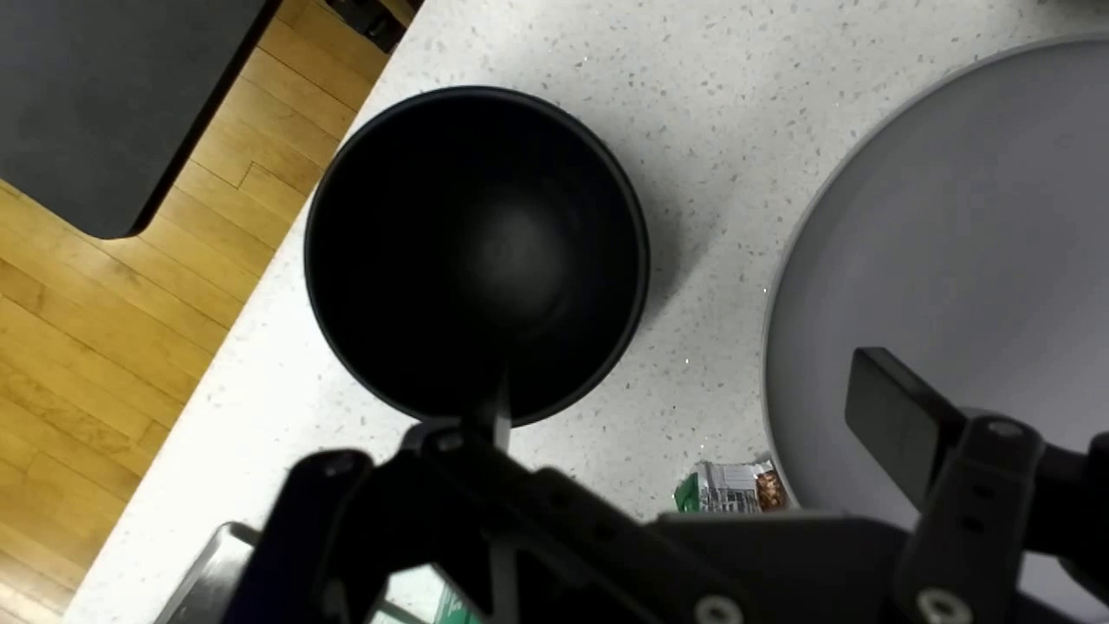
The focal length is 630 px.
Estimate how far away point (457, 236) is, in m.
0.273
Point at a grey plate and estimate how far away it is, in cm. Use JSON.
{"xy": [832, 259], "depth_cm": 27.8}
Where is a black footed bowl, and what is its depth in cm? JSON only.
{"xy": [511, 250], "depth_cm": 27.6}
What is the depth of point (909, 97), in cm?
27.2
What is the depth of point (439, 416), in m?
0.231
